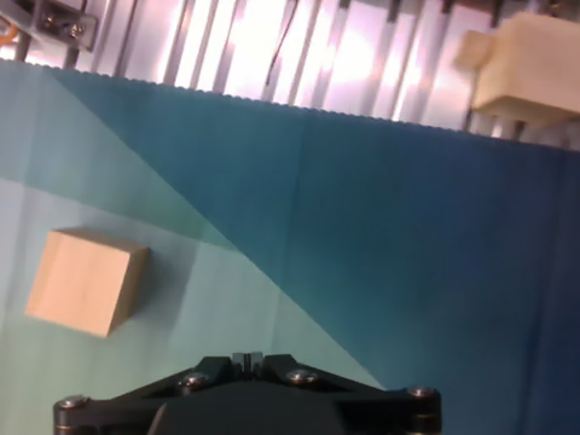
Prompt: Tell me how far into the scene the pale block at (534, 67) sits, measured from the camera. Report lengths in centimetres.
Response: 38.9 cm.

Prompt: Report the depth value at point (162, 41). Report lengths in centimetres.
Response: 43.3 cm from the camera.

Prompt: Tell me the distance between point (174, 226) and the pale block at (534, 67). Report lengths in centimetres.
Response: Straight line: 28.7 cm.

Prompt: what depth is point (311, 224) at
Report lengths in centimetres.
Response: Roughly 43.9 cm from the viewpoint.

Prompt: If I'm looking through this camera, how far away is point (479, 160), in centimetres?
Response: Point (479, 160) sits about 44.6 cm away.

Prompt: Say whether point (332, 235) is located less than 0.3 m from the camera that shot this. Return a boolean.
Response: False

